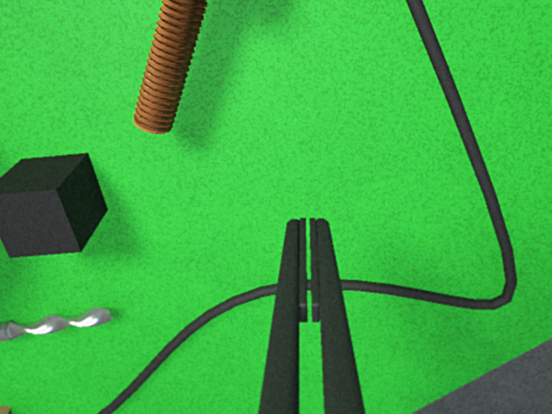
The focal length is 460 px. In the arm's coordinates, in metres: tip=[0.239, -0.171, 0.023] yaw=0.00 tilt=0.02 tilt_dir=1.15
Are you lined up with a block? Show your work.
Block: pixel (46, 205)
Spot straight below the gripper: (304, 120)
Gap right in the image ≈ -0.106 m
Gap up in the image ≈ -0.020 m
Image right, in the arm's axes = (cos(yaw), sin(yaw)) = (cos(0.00), sin(0.00)) = (1.000, 0.000)
Image up, in the arm's axes = (-sin(yaw), cos(yaw)) = (0.000, 1.000)
Move = gap right × image right + gap up × image up = -0.106 × (1.000, 0.000) + (-0.020) × (0.000, 1.000) = (-0.106, -0.020) m
New position = tip + move = (0.239, -0.171) + (-0.106, -0.020) = (0.133, -0.191) m
Length of the move = √((-0.106)² + (-0.020)²) = 0.108 m
Lined up (within 0.02 m)? 0.108 ≥ 0.02, so no
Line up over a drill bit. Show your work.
Drill bit: pixel (20, 329)
Spot straight below the gripper: (304, 120)
Gap right in the image ≈ -0.159 m
Gap up in the image ≈ -0.116 m
Image right, in the arm's axes = (cos(yaw), sin(yaw)) = (cos(0.00), sin(0.00)) = (1.000, 0.000)
Image up, in the arm's axes = (-sin(yaw), cos(yaw)) = (0.000, 1.000)
Move = gap right × image right + gap up × image up = -0.159 × (1.000, 0.000) + (-0.116) × (0.000, 1.000) = (-0.159, -0.116) m
New position = tip + move = (0.239, -0.171) + (-0.159, -0.116) = (0.080, -0.287) m
Length of the move = √((-0.159)² + (-0.116)²) = 0.197 m
Lined up before moving (within 0.02 m)? 0.197 ≥ 0.02, so no
